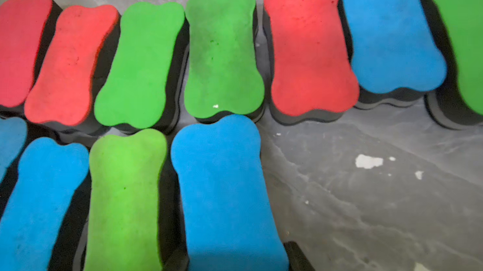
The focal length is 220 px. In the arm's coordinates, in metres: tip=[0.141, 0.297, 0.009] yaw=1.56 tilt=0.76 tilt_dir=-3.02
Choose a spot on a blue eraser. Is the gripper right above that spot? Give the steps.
Blue eraser: pixel (226, 195)
Where the gripper would land: (235, 253)
Gap right in the picture: about -0.001 m
Gap up in the picture: about 0.022 m
Picture right, in the arm's axes = (cos(yaw), sin(yaw)) = (cos(1.56), sin(1.56)) = (0.011, 1.000)
Picture up, in the arm's axes = (-sin(yaw), cos(yaw)) = (-1.000, 0.011)
Move = gap right * picture right + gap up * picture up = -0.001 * (0.011, 1.000) + 0.022 * (-1.000, 0.011) = (-0.022, -0.001) m
New position = tip + move = (0.141, 0.297) + (-0.022, -0.001) = (0.119, 0.296) m
Distance to move = sqrt((-0.022)^2 + (-0.001)^2) = 0.022 m
Lined up (within 0.02 m)? 0.022 >= 0.02, so no
